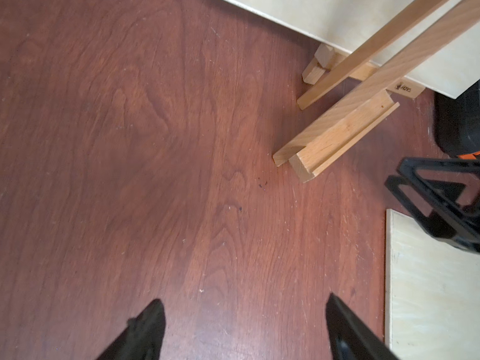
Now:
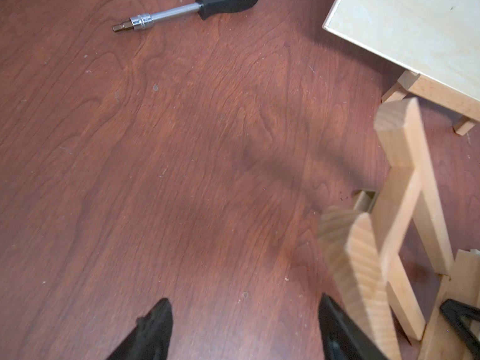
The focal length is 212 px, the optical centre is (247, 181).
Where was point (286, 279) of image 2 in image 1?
[200, 290]
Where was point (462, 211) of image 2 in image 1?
[380, 173]
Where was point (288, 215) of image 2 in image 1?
[198, 218]
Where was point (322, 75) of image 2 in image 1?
[229, 38]
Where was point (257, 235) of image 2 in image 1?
[158, 250]
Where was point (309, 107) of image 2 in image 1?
[215, 80]
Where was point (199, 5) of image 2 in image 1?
out of view
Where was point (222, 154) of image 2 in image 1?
[95, 158]
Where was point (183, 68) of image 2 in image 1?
[10, 38]
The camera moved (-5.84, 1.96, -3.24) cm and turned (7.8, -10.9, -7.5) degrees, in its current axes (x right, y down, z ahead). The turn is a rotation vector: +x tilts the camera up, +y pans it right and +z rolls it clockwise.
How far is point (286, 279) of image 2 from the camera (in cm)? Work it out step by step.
In image 1: (200, 290)
Lens distortion: small, but non-square pixels can throw off triangulation
Depth by eye ≈ 21.2 cm
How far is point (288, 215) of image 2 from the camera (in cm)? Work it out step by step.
In image 1: (198, 218)
Lens distortion: small
Corrected for the turn = (198, 218) rotated by (-7.8, 10.9, 7.5) degrees = (232, 243)
Parallax in x = 232 − 288 = -56 px
Pixels from centre = 232 − 247 = -15 px
Depth = (focal length × move right − pixels from centre × move ahead) ÷ parallax = (212 × (-5.84) − (-15) × (-3.24)) ÷ (-56) = (-1238.08 − 48.6) ÷ (-56) = -1286.68 ÷ (-56) = 23.0 cm
